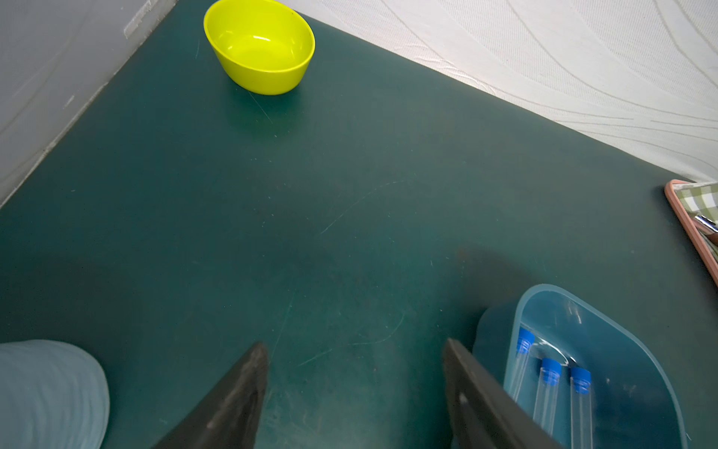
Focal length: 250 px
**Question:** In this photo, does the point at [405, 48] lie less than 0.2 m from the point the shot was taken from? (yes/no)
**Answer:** no

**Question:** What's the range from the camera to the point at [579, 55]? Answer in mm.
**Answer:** Along the camera's viewing axis, the point at [579, 55] is 392 mm out.

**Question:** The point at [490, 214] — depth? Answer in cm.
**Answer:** The point at [490, 214] lies at roughly 32.7 cm from the camera.

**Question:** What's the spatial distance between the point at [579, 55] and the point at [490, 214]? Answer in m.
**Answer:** distance from the point at [579, 55] to the point at [490, 214] is roughly 0.299 m

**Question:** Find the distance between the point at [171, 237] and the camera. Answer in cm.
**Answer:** From where the picture was taken, the point at [171, 237] is about 21.9 cm away.

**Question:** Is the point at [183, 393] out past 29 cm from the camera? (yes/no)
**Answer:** no

